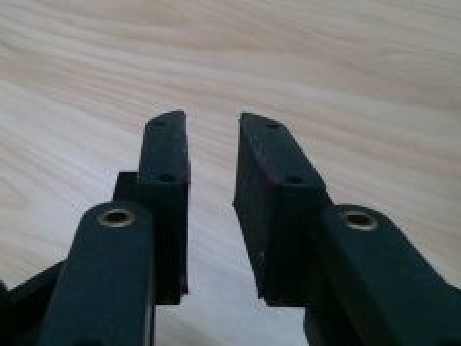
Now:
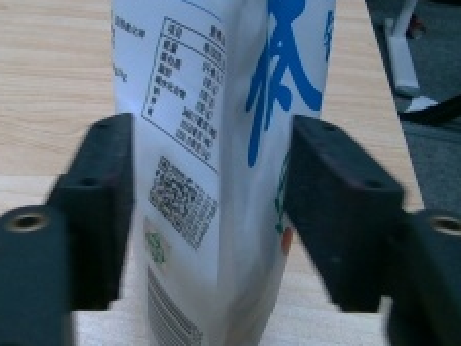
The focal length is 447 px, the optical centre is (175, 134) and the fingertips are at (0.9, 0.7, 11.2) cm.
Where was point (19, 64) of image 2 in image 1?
out of view
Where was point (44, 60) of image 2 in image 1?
out of view
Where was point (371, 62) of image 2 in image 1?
out of view
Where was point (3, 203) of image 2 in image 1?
[323, 116]
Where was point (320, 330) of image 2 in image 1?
out of view
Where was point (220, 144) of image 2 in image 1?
out of view
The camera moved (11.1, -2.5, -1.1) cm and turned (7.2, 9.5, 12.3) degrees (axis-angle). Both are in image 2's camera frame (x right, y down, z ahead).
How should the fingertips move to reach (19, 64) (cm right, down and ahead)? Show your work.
Same point in image 1: out of view, so can't triangulate
Estimated depth: about 30.1 cm
Right of the camera = (x - centre x) * depth / focal length = (19 - 175) * 30.1 / 447 = -10.5 cm
Down from the camera = (y - centre y) * depth / focal length = (64 - 134) * 30.1 / 447 = -4.7 cm
From the fingertips = (right, down, depth) - fingertips = (-10.5, -4.7, 30.1) - (0.9, 0.7, 11.2) = (-11.4, -5.4, 18.9) cm
If I closed now, would that point be between the fingertips? no
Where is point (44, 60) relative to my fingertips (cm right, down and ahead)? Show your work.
Same point in image 1: out of view, so can't triangulate
Estimated depth: about 30.4 cm
Right of the camera = (x - centre x) * depth / focal length = (44 - 175) * 30.4 / 447 = -8.9 cm
Down from the camera = (y - centre y) * depth / focal length = (60 - 134) * 30.4 / 447 = -5.0 cm
From the fingertips = (right, down, depth) - fingertips = (-8.9, -5.0, 30.4) - (0.9, 0.7, 11.2) = (-9.8, -5.7, 19.2) cm
If I closed now, would that point be between the fingertips? no
